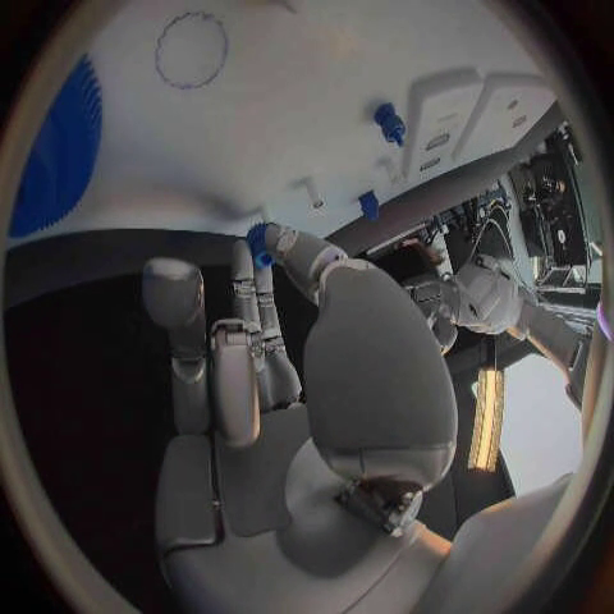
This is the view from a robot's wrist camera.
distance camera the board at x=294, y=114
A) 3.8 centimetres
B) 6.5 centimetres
B) 6.5 centimetres
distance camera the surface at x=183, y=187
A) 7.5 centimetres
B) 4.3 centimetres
A) 7.5 centimetres
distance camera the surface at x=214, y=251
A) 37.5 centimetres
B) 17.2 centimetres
B) 17.2 centimetres
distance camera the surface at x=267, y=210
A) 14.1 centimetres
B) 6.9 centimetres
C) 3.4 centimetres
A) 14.1 centimetres
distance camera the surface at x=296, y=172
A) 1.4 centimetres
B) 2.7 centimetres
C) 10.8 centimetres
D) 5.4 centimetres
C) 10.8 centimetres
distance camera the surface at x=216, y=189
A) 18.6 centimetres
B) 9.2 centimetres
B) 9.2 centimetres
